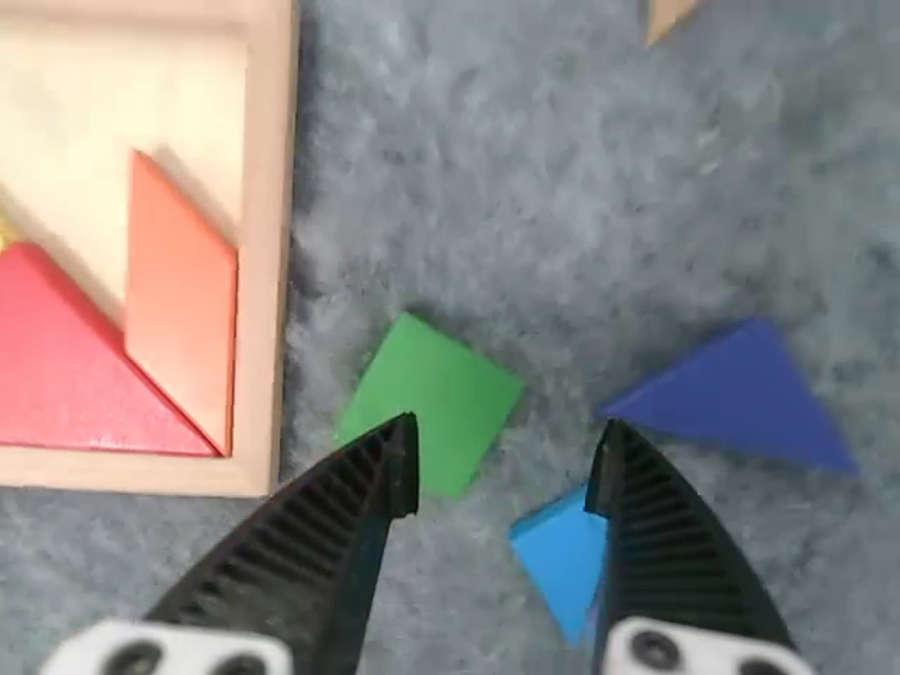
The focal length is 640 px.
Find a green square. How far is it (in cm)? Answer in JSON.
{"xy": [429, 401], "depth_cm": 15.6}
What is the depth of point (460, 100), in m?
0.154
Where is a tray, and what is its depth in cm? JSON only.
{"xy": [269, 269], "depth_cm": 15.0}
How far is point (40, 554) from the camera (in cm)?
16.6
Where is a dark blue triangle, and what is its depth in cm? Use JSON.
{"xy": [731, 395], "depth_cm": 15.7}
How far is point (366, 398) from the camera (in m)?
0.155
